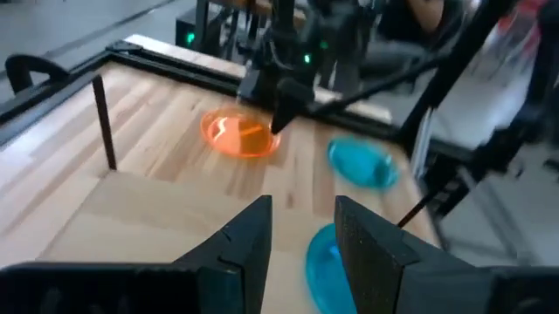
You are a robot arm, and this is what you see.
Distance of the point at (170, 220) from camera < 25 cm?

Nope

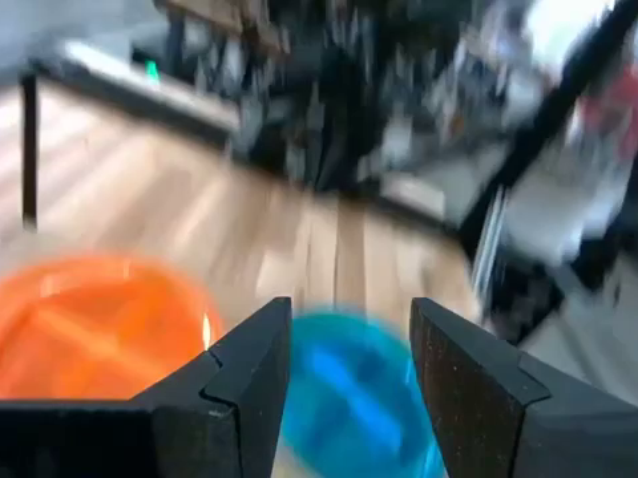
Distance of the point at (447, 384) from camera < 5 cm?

Nope

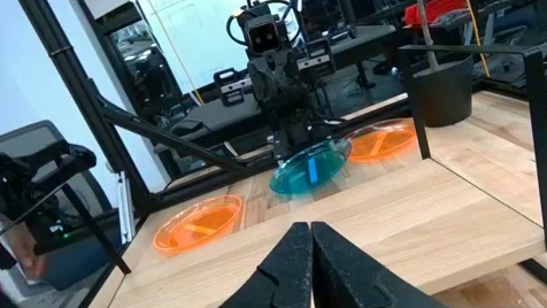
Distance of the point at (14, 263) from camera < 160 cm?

Yep

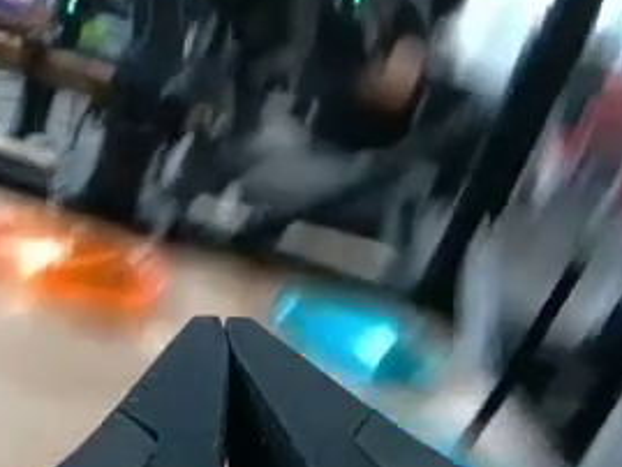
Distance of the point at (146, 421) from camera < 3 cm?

Nope

